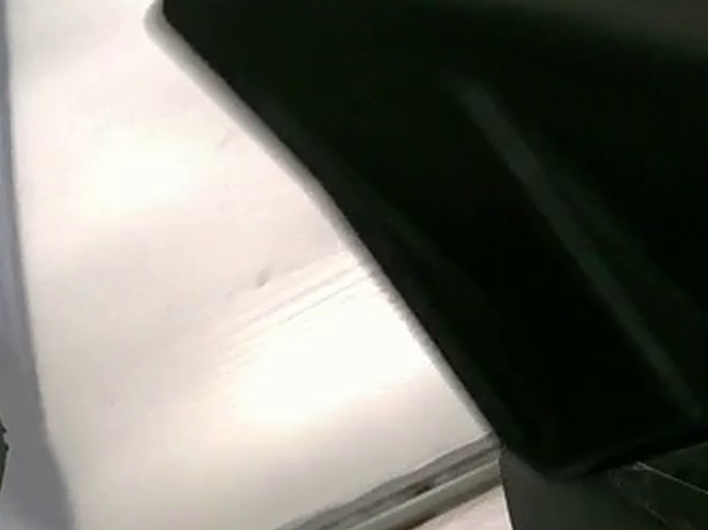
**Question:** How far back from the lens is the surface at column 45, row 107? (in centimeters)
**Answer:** 32.0 cm.

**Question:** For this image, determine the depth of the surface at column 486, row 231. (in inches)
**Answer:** 4.0 in.

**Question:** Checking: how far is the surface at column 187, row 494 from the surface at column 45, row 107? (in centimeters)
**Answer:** 18.0 cm.

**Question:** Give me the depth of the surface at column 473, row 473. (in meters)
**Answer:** 0.408 m.

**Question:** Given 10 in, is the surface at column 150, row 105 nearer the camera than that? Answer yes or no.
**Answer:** No.

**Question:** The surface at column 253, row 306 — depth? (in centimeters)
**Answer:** 36.0 cm.

